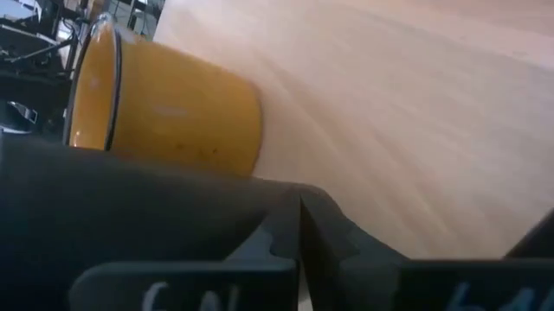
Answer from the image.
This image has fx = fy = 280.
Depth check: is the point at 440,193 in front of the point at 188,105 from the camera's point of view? Yes
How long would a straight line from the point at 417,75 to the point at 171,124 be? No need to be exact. ~5 in
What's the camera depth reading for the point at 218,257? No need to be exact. ~4 in
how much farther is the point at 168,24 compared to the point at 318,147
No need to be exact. ~7 in
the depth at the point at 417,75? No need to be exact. ~5 in
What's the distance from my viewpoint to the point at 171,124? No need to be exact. ~6 in
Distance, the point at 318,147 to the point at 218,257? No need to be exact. ~3 in
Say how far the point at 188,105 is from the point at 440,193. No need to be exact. ~5 in
